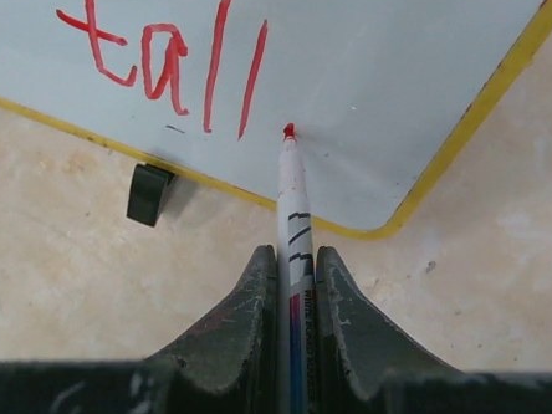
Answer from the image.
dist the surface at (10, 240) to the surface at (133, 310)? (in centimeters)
Around 6.6 centimeters
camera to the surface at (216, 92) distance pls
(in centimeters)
Around 18.2 centimeters
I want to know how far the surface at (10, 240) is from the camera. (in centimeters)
Around 26.0 centimeters
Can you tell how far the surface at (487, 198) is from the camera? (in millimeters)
Around 244 millimeters
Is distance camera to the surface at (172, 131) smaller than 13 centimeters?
Nope
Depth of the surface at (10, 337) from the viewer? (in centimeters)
Around 26.4 centimeters
